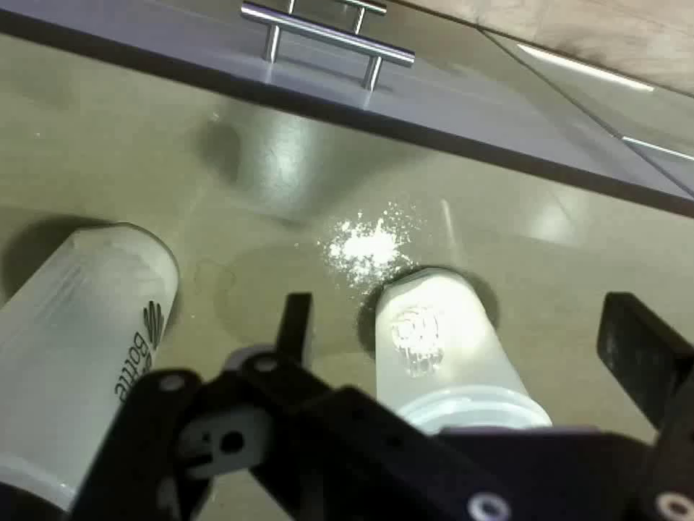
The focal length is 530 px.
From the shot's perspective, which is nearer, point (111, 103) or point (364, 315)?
point (111, 103)

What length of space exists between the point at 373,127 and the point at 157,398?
22.5 cm

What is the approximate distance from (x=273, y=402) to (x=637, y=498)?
63 mm

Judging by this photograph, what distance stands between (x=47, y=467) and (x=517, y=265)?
278 millimetres

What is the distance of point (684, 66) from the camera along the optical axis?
3.897ft

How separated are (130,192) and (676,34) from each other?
1.280 metres

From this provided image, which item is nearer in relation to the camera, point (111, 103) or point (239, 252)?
point (111, 103)

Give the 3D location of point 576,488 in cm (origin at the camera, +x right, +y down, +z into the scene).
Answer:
(3.6, 3.6, 8.3)

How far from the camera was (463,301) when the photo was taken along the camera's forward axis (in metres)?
0.323

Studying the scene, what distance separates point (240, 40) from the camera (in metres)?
0.348

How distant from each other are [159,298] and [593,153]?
12.04 inches

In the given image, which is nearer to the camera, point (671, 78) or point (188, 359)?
point (188, 359)

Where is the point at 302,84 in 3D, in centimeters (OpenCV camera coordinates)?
(-2.6, -10.3, 31.0)

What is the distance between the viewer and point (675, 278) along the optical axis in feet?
1.170

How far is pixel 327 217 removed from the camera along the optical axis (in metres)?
0.321

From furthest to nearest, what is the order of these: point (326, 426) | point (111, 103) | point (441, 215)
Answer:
point (441, 215) → point (111, 103) → point (326, 426)

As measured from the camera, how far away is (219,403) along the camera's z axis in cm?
11.1

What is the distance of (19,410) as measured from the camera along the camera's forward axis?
0.638 feet

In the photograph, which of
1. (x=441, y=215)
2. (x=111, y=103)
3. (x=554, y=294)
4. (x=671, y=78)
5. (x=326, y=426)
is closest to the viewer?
(x=326, y=426)

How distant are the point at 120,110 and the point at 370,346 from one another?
0.219 m

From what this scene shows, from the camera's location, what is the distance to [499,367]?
0.267 m

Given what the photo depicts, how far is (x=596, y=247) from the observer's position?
1.116 feet

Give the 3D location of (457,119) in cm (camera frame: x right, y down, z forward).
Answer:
(7.3, -9.3, 34.8)
